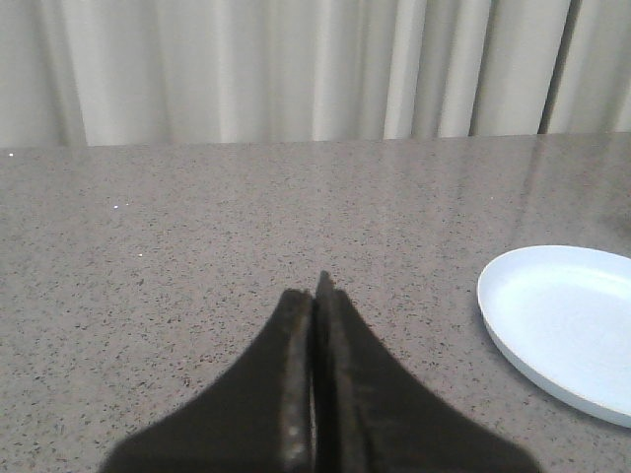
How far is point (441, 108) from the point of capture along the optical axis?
725 mm

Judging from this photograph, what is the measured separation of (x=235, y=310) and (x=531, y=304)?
23.2cm

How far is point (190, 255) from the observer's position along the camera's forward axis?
43.8cm

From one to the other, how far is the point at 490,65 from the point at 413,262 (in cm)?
41.5

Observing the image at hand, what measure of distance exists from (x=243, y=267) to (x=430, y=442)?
37.1 centimetres

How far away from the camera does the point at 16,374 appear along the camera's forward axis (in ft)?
1.03

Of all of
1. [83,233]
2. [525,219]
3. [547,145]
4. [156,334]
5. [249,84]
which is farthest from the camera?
[547,145]

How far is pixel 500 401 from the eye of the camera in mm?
304

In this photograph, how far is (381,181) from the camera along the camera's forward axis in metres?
0.58

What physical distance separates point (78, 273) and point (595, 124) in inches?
30.00

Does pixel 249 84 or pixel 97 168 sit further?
pixel 249 84

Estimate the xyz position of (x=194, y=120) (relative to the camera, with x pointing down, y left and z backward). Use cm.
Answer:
(-13.2, 17.0, -68.0)

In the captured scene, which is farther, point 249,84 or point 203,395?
point 249,84

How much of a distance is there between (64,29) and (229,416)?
666mm

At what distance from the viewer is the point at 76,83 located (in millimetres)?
632

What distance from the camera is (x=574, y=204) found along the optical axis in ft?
1.77

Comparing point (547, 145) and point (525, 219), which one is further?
point (547, 145)

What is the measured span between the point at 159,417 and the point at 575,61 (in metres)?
0.72

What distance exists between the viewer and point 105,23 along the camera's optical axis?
59.4cm

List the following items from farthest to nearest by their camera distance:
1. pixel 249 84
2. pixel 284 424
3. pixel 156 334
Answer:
pixel 249 84 > pixel 156 334 > pixel 284 424

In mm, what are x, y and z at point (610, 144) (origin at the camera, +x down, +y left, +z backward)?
(-102, -428, -710)

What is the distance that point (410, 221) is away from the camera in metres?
0.50

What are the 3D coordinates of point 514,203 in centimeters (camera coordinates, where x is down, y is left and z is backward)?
(-1.2, -21.9, -53.8)
